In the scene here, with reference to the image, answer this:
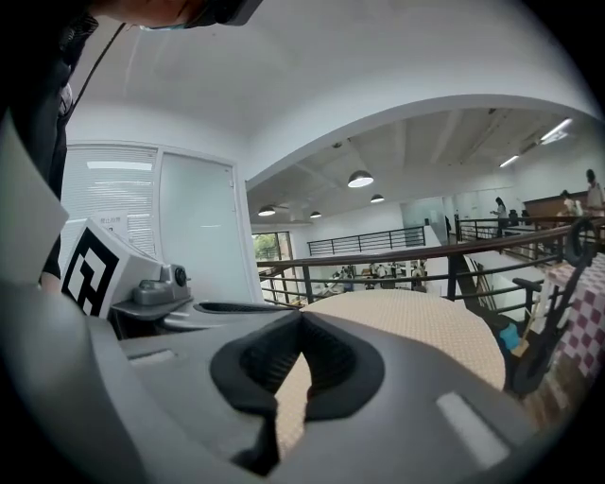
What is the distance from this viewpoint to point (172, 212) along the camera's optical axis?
1167mm

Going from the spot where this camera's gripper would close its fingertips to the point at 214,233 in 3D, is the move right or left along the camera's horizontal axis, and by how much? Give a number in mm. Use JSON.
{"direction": "left", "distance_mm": 1084}

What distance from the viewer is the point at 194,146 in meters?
1.302

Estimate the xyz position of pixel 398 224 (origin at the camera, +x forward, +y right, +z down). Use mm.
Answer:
(6315, 4711, -810)

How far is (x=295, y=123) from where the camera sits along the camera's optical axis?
143.3cm

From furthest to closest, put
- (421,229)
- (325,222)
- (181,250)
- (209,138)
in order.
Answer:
(325,222) → (421,229) → (209,138) → (181,250)

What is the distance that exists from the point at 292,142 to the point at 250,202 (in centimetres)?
404.7

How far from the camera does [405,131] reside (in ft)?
10.088

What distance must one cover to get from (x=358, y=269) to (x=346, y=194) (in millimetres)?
4451

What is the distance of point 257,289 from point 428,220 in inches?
310.77

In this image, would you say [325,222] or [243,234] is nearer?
[243,234]

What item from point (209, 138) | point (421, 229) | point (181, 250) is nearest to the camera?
point (181, 250)

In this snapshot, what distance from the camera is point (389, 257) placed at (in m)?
1.073

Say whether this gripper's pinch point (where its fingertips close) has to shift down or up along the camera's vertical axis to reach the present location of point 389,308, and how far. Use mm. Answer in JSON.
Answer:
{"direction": "down", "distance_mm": 335}

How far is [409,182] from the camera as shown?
5.441m

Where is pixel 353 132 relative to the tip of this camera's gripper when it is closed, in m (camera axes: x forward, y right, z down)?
(1.103, 0.510, -1.160)

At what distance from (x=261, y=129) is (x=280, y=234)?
20.309 ft

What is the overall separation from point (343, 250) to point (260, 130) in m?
7.072

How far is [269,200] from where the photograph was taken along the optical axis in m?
5.757

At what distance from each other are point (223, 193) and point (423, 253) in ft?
7.419

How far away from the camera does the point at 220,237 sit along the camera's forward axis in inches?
64.24

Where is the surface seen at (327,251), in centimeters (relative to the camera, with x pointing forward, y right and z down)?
(837.4, 140.7, 66.8)

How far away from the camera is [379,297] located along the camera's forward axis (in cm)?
85.8

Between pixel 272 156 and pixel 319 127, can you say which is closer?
pixel 319 127

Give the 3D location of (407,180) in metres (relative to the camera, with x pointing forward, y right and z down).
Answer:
(5.445, 4.821, -2.818)

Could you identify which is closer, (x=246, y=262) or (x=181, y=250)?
(x=181, y=250)

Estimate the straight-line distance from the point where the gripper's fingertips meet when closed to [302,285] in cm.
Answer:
712.8
